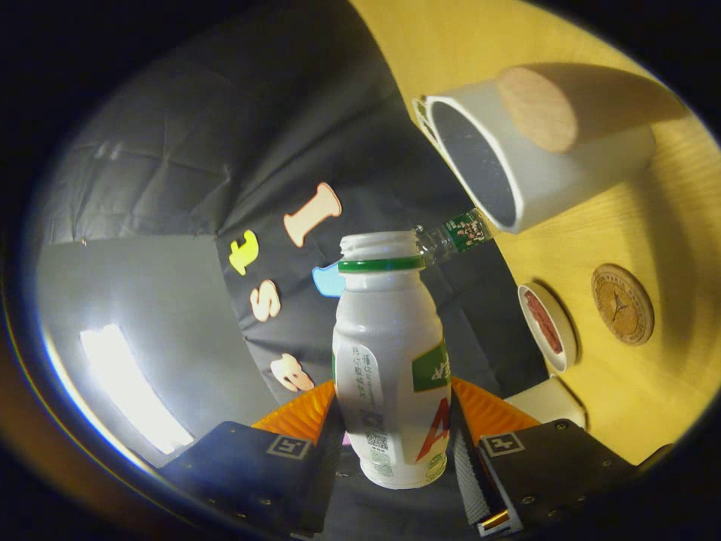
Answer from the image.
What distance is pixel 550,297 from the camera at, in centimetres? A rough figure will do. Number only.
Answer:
25
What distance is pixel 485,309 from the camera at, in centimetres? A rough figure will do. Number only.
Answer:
65
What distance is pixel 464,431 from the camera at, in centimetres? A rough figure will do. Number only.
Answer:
7
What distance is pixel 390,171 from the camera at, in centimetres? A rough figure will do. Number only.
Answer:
78
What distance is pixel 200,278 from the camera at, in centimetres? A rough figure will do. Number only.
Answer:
132
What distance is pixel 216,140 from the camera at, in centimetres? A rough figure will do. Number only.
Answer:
66
